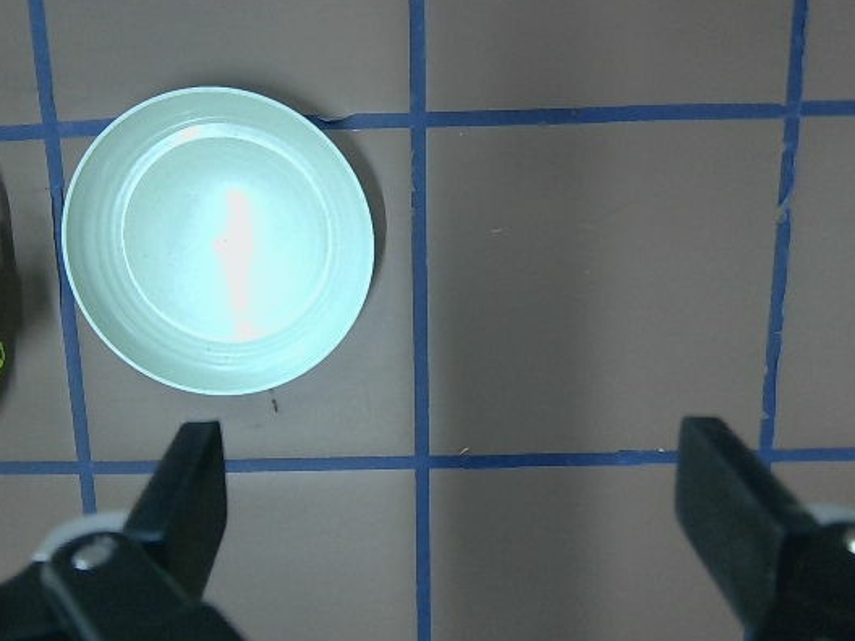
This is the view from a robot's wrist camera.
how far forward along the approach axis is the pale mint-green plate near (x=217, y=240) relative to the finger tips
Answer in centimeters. 33.5 cm
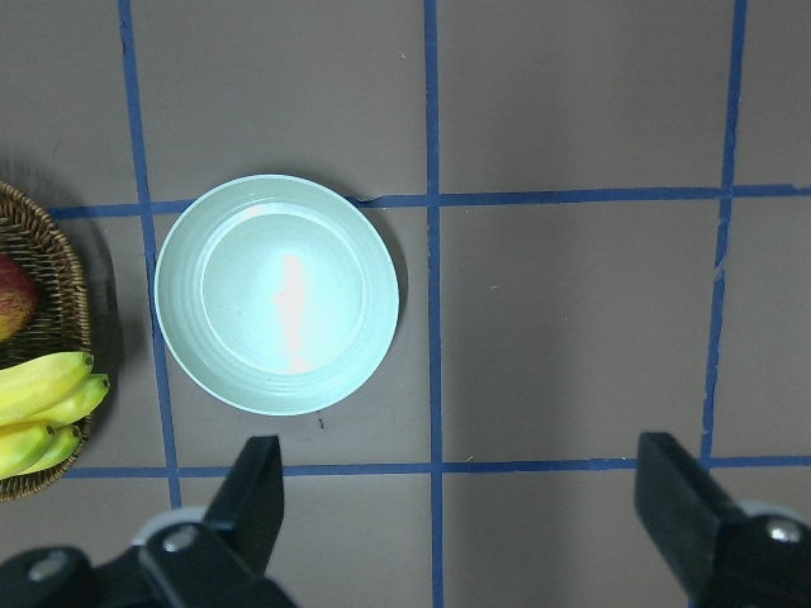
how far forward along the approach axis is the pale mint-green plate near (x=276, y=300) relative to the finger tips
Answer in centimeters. 33.5 cm
